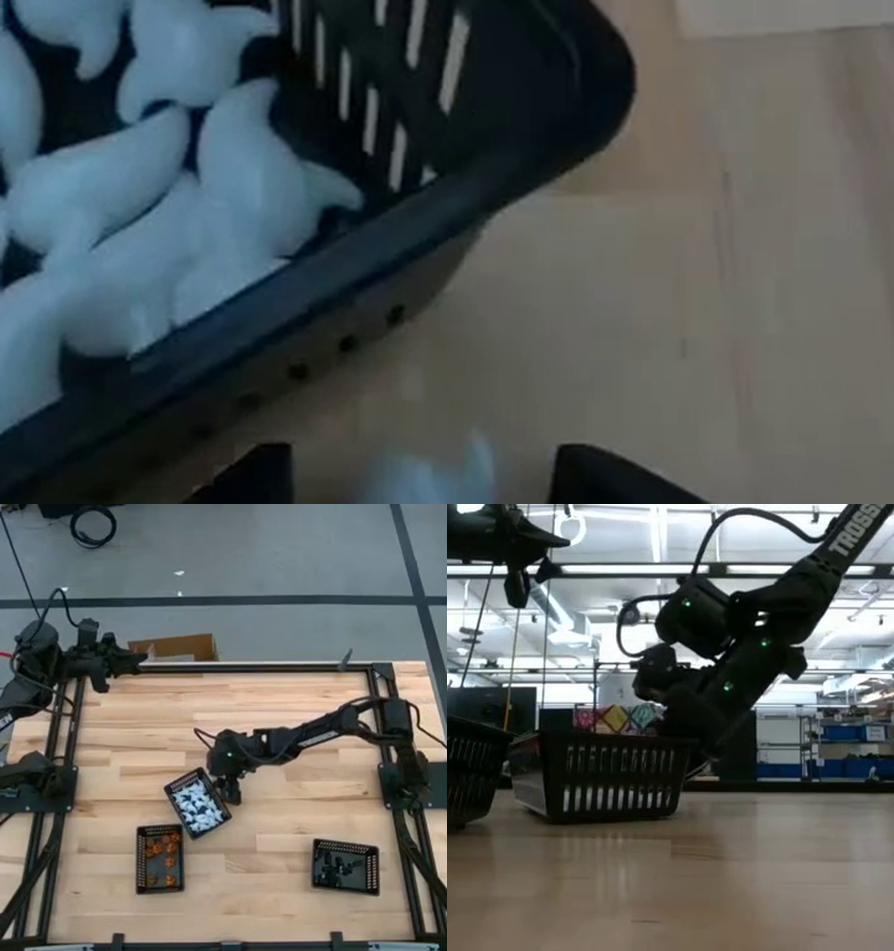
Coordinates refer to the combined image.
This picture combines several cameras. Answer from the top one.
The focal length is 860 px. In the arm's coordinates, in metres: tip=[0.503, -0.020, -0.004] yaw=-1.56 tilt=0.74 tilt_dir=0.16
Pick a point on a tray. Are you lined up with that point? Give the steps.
Tray: pixel (509, 147)
Going straight down, the gripper lands at: (425, 479)
Gap right in the picture: about 0.009 m
Gap up in the picture: about 0.017 m
Picture right, in the arm's axes = (cos(yaw), sin(yaw)) = (cos(-1.56), sin(-1.56)) = (0.011, -1.000)
Picture up, in the arm's axes = (-sin(yaw), cos(yaw)) = (1.000, 0.011)
Move = gap right * picture right + gap up * picture up = 0.009 * (0.011, -1.000) + 0.017 * (1.000, 0.011) = (0.017, -0.009) m
New position = tip + move = (0.503, -0.020) + (0.017, -0.009) = (0.520, -0.029) m
Length of the move = sqrt(0.017^2 + (-0.009)^2) = 0.019 m
Lined up (within 0.02 m)? 0.019 < 0.02, so yes
